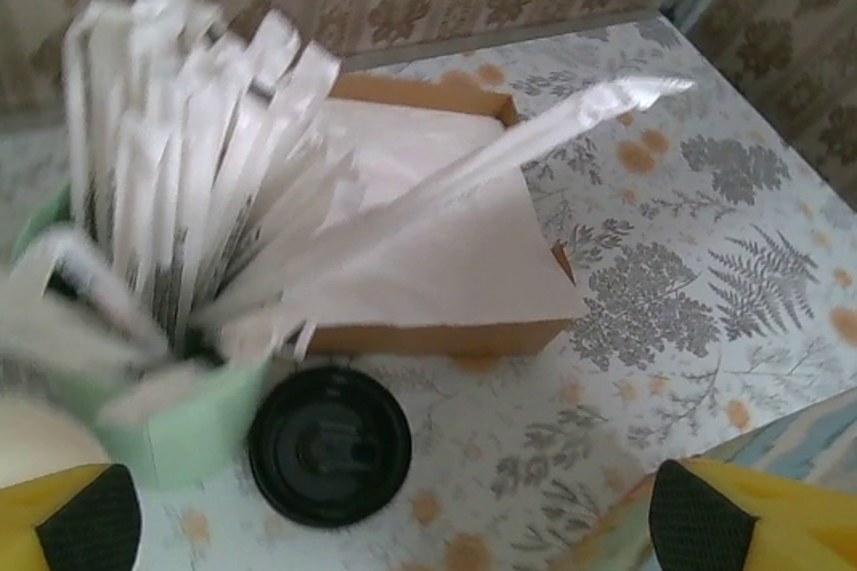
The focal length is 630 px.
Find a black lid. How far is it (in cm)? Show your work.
Pixel: (329, 437)
Opposite edges: (249, 447), (411, 447)
Size in the image = 411 − 249 = 162 px
Actual size ≈ 9.1 cm
Distance = focal length × actual size ÷ size in the image = 630 × 9.1 ÷ 162 = 35.4 cm
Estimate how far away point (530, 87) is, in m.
0.62
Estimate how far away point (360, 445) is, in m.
0.36
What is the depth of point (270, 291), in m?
0.24
